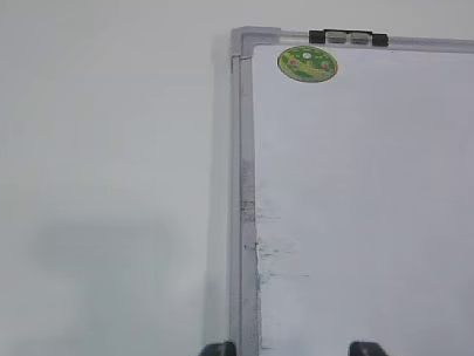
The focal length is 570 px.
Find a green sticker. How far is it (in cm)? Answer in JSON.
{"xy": [302, 63], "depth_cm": 52.1}
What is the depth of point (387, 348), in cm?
34.7
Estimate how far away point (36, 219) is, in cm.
39.5
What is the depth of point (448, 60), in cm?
54.5
